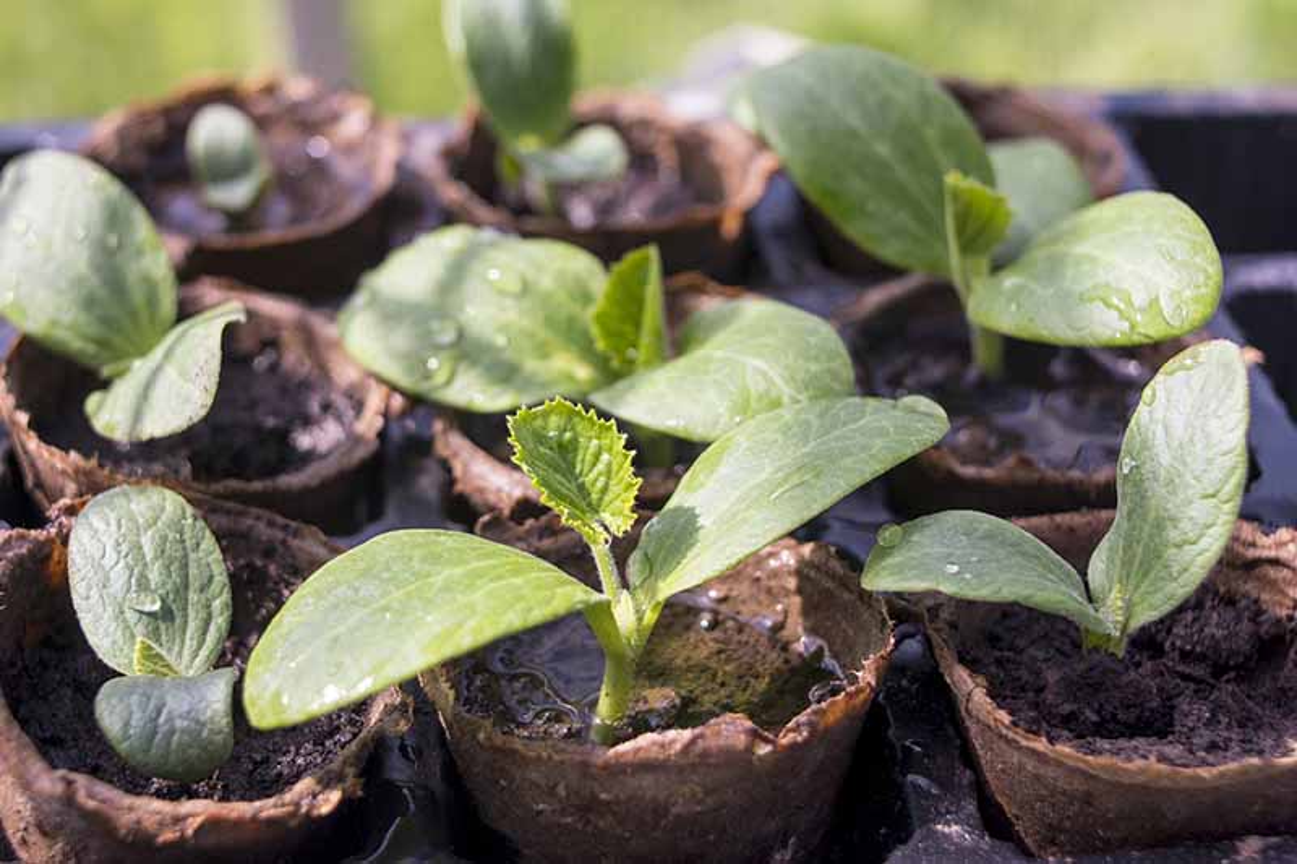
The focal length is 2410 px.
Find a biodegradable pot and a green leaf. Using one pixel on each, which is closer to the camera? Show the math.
Biodegradable pot: pixel (654, 154), depth ~ 66.9 cm
Green leaf: pixel (396, 618), depth ~ 38.4 cm
Compare the depths: 38.4 < 66.9
Closer: green leaf
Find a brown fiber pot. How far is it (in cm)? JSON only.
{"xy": [693, 764], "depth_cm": 40.3}
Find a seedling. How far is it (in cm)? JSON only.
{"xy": [594, 500], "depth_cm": 42.6}
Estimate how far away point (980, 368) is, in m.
0.553
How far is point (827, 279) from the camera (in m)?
0.618
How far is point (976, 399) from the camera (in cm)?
55.0
